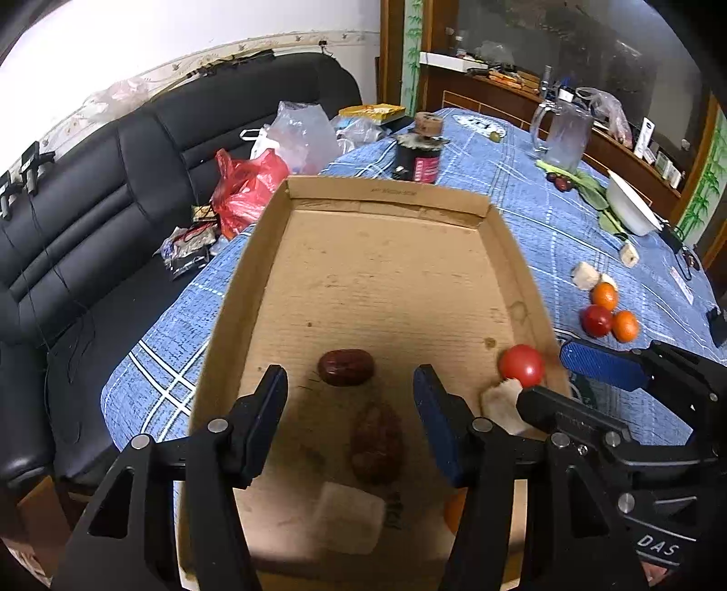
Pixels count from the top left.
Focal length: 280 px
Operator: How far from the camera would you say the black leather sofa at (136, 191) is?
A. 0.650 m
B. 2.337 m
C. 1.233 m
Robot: A
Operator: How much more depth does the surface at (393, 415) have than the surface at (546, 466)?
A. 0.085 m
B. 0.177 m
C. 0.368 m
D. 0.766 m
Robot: A
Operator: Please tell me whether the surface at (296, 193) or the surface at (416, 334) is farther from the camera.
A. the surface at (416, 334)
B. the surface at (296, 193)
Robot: B
